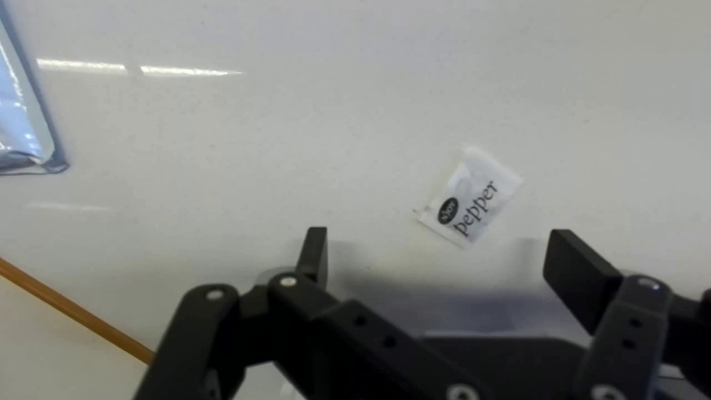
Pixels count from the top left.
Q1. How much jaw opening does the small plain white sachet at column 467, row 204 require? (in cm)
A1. 2.6 centimetres

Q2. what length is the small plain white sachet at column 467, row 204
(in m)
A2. 0.039 metres

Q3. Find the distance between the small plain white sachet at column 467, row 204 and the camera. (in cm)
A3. 17.4 centimetres

